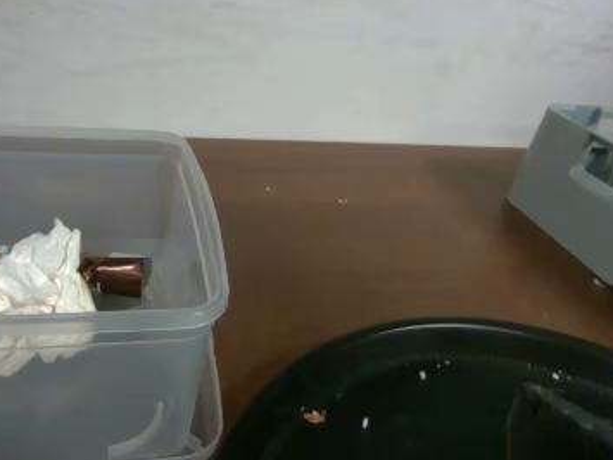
Q: Is pixel (278,421) less than 29 inches away from where the picture was taken?
A: yes
Q: Is pixel (69,246) farther from the camera than pixel (64,106)?
A: no
Q: Distance from camera to pixel (598,6): does it exceed 10 inches?
A: yes
Q: Tell me which of pixel (101,232) and pixel (449,452) sits nearer to the lens.
A: pixel (449,452)
Q: Tell me how far into the scene pixel (140,118) sits, measured from the camera. In inches, please. Leave out the unit.
A: 23.4
